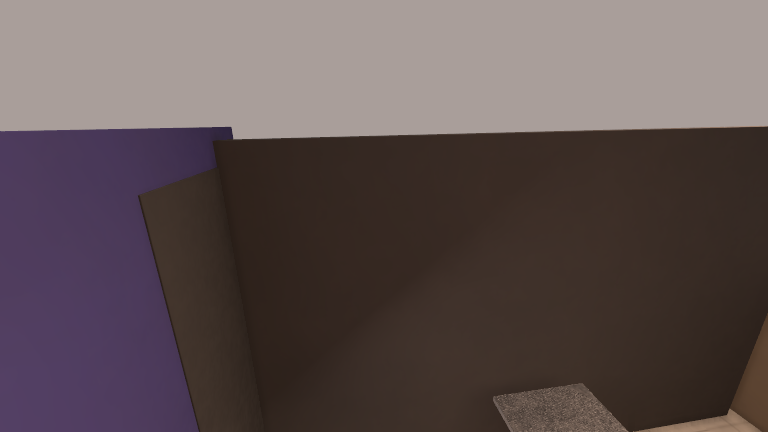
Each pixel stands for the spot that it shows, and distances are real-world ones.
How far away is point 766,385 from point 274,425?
308.0 cm

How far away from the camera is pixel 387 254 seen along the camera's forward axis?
55.22 inches

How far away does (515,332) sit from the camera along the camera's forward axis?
5.396 feet

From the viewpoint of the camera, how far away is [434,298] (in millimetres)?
1508

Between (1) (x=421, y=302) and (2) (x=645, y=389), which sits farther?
(2) (x=645, y=389)

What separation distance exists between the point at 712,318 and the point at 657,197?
3.222 feet

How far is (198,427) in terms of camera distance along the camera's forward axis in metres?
0.925

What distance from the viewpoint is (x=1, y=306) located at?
16.56 inches

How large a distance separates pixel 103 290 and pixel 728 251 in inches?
106.68

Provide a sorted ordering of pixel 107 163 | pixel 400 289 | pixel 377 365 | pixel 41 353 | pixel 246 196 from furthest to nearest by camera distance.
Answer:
pixel 377 365, pixel 400 289, pixel 246 196, pixel 107 163, pixel 41 353

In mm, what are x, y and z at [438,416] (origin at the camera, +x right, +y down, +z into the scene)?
(310, 1141, 1737)

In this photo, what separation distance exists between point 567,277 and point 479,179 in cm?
75.2

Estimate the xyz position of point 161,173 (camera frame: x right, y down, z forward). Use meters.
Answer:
(-0.596, -0.114, 0.817)

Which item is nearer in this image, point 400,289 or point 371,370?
point 400,289

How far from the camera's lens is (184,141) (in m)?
0.950

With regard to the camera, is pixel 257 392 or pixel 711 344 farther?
pixel 711 344

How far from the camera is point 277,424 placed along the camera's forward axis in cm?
158.6

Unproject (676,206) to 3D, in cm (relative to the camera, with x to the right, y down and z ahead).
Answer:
(150.0, -4.9, 156.4)

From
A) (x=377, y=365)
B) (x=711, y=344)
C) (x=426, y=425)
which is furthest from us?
(x=711, y=344)

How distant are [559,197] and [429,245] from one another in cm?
66.2

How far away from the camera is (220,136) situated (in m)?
1.244

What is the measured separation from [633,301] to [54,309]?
230.1 centimetres

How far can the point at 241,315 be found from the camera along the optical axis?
1.346 m
